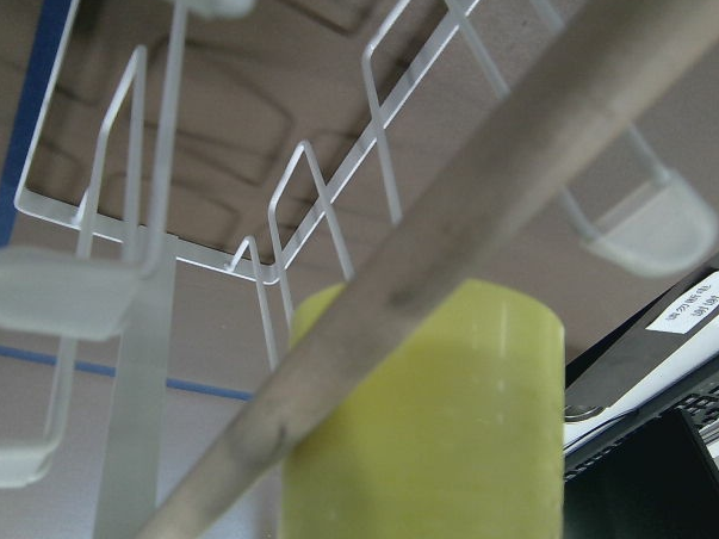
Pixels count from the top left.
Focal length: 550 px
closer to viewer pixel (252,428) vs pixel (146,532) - pixel (252,428)
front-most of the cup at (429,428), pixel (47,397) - the cup at (429,428)
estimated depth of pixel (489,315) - 10.9 cm
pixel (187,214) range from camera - 28.2 cm
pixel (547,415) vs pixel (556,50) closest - pixel (556,50)
